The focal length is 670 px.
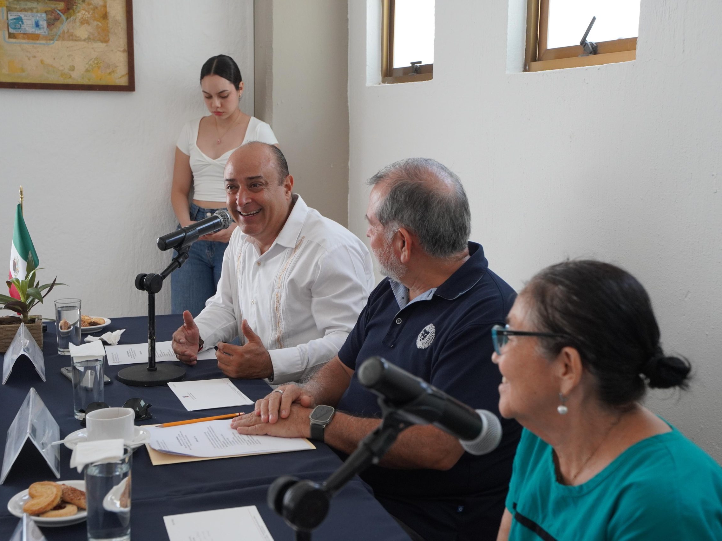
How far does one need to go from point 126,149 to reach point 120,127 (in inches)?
5.1

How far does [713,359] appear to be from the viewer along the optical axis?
157 centimetres

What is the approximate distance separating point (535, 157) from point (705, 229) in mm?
726

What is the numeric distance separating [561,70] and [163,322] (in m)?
1.76

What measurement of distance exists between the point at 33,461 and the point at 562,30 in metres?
2.05

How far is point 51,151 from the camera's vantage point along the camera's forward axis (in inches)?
151

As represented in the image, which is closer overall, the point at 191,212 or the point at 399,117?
the point at 399,117

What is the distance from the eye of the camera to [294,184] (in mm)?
3909

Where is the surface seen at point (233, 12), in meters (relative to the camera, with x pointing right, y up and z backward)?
(-0.78, 1.57, -4.09)

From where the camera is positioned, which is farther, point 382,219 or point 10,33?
point 10,33

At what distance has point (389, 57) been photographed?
3.63 metres

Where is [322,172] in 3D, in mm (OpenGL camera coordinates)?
(-226, 581, -3965)

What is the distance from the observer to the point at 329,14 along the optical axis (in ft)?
12.7

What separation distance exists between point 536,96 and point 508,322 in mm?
1320

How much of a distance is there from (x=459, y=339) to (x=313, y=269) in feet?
2.73

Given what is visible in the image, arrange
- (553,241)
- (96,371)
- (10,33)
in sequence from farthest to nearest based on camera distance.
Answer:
(10,33) > (553,241) > (96,371)

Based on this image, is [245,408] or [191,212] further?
[191,212]

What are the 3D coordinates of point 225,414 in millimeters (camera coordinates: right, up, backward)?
(-327, -348, -1625)

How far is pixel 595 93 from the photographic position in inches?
77.0

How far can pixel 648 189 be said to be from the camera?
1.76 meters

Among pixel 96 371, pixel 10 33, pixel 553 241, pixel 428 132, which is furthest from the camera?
pixel 10 33

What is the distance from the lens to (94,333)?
2.48 meters

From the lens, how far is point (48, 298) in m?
3.97
